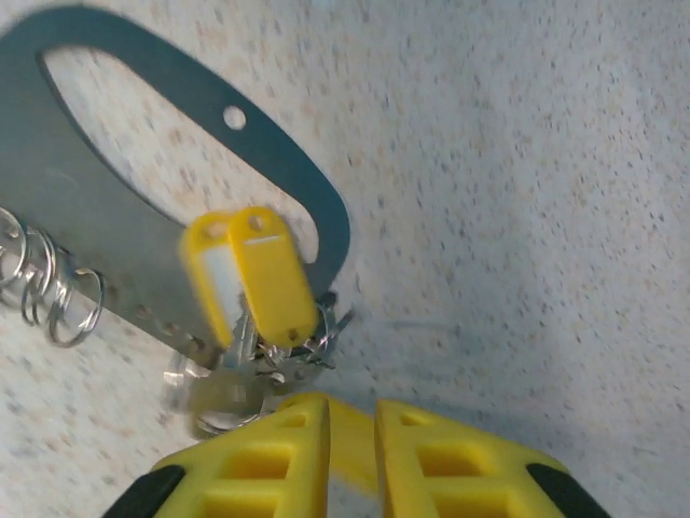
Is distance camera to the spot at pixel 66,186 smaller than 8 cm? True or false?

false

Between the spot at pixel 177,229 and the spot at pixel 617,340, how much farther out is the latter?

8.3 cm

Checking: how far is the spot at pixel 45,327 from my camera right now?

12.2 cm

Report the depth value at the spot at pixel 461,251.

18.3 cm

